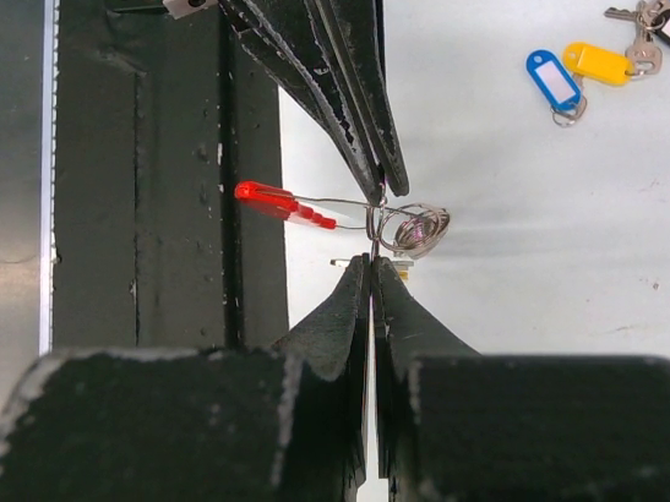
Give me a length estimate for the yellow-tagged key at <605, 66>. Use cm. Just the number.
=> 4.8
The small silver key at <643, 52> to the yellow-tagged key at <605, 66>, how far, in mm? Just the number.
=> 31
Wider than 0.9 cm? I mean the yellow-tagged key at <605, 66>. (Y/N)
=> Y
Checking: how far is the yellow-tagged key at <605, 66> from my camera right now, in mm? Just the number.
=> 330
